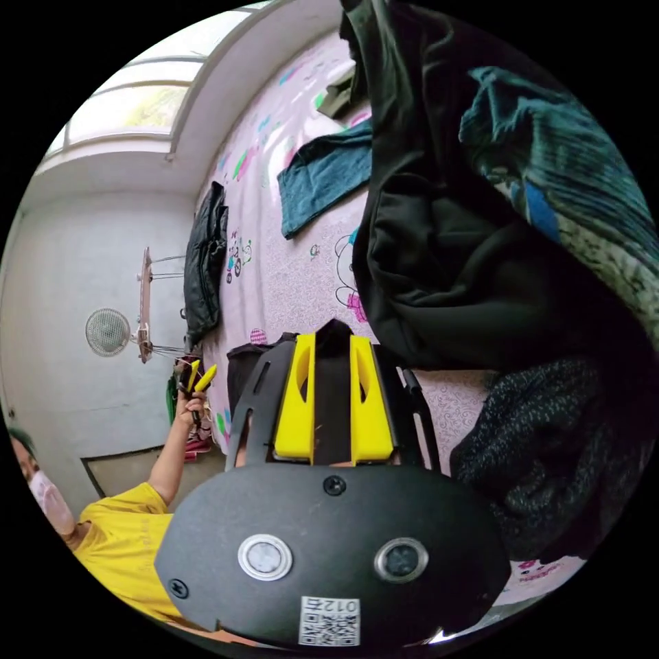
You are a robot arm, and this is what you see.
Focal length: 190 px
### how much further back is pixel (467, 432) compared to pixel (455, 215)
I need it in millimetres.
33 millimeters

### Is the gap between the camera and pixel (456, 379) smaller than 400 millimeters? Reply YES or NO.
YES

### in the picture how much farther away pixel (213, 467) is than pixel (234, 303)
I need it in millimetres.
1266 millimeters

